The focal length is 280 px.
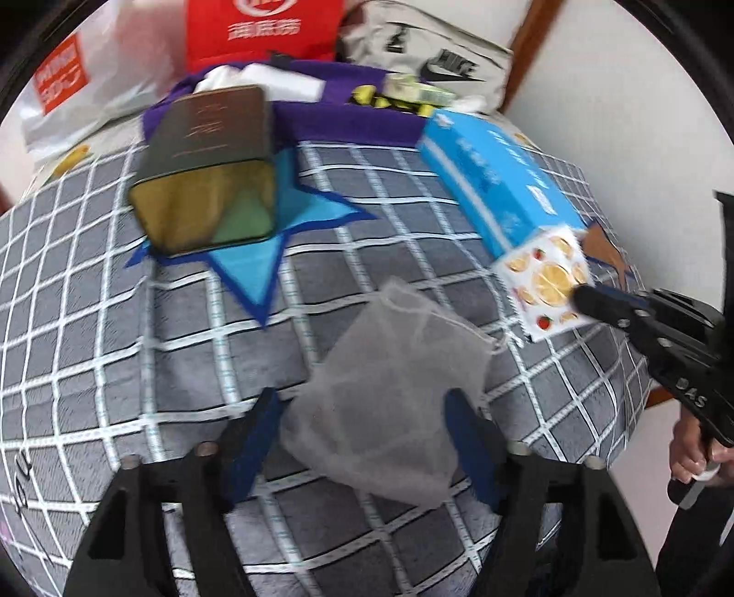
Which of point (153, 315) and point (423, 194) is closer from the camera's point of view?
point (153, 315)

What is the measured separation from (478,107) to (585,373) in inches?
12.33

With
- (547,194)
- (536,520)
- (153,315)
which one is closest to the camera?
(536,520)

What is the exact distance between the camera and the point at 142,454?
0.297 ft

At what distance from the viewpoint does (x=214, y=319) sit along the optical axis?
13.1cm

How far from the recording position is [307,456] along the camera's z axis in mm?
115

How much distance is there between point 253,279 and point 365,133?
0.178m

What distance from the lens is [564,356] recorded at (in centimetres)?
18.0

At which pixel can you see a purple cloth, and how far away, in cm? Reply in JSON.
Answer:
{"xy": [330, 110], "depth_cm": 19.3}

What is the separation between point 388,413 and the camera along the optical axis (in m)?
0.131

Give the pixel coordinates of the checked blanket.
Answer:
[92, 322]

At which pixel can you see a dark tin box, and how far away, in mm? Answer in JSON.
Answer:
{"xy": [207, 152], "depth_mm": 103}

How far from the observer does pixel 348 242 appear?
172mm

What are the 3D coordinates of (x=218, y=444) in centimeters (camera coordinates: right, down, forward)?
(-4.4, 3.8, 7.3)

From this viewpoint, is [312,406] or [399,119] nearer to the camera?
[312,406]

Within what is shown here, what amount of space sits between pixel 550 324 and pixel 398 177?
167mm

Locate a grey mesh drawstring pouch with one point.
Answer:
(390, 391)

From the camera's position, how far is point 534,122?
0.497 meters

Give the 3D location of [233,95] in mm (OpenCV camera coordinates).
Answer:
(-90, -156, 134)

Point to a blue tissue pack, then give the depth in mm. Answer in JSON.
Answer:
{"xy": [491, 184], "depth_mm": 176}

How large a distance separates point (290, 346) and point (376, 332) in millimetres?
45

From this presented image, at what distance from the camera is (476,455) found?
7.8cm
